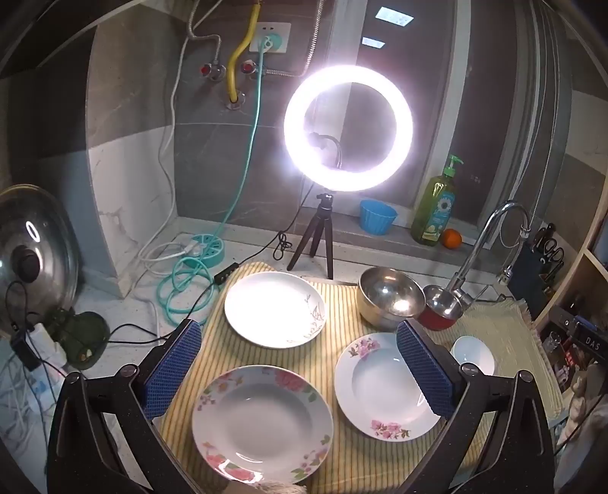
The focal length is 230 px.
Question: What's the depth of the point at (423, 298) in this frame (metres)?
Answer: roughly 0.408m

Question: Point to a floral-rimmed deep plate.
Answer: (262, 424)

Question: Camera distance of the white bowl at (473, 353) (metres)?
Answer: roughly 0.333m

Question: Determine whether the point at (161, 227) is located at a distance greater than 0.3m from the camera.
Answer: yep

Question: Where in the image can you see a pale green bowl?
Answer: There isn't a pale green bowl in this view.

Question: Point to a white plate, then give the depth in metres.
Answer: (276, 310), 0.425m

Question: Locate a pink-flowered plate and estimate the distance from the camera (metres).
Answer: (380, 391), 0.305m

